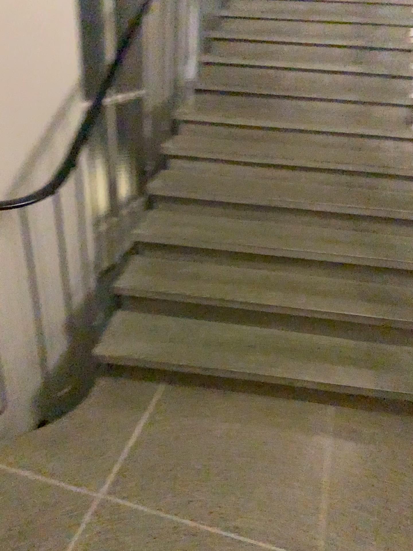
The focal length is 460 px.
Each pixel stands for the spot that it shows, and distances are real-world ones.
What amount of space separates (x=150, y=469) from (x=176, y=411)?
31cm

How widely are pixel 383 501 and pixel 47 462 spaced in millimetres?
1184

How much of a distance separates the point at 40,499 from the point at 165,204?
163 cm

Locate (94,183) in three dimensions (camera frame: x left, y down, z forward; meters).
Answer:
(0.48, -0.38, 2.00)

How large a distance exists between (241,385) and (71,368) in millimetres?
1182

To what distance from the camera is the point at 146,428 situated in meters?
1.81

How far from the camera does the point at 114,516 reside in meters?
1.47

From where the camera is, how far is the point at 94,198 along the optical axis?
2.00m

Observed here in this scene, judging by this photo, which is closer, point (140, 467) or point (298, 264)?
point (140, 467)

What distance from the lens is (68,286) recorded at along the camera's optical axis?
252cm

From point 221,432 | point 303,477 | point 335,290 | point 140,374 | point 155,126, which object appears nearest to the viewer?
point 303,477

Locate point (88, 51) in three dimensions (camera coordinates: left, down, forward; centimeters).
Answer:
(66, -123, 258)

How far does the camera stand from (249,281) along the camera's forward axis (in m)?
2.29

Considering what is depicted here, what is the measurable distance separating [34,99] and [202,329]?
49.7 inches

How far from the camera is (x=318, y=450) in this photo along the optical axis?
176cm

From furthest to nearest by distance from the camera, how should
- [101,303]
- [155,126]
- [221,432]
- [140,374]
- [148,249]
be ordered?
[155,126]
[101,303]
[148,249]
[140,374]
[221,432]

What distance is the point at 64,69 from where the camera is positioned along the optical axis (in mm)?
2131

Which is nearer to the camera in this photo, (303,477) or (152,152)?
(303,477)

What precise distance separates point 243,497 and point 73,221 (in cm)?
151

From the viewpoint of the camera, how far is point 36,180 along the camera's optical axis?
2.06m

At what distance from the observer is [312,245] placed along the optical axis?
2391mm

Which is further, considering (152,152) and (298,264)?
(152,152)

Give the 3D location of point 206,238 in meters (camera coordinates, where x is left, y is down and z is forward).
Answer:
(0.00, -0.16, 2.45)
